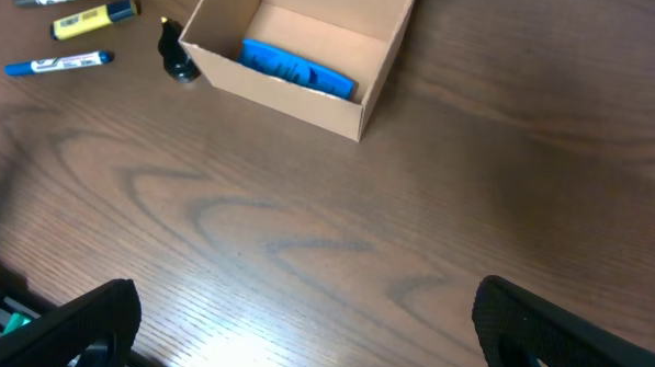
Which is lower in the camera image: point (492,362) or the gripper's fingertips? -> Point (492,362) is lower in the camera image.
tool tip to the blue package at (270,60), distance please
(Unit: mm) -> My estimate: 362 mm.
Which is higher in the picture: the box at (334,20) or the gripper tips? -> In the picture, the box at (334,20) appears higher than the gripper tips.
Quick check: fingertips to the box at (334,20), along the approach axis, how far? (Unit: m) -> Still 0.398 m.
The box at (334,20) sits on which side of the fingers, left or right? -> right
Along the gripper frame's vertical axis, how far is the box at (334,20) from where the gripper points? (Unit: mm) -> It's 62 mm up.
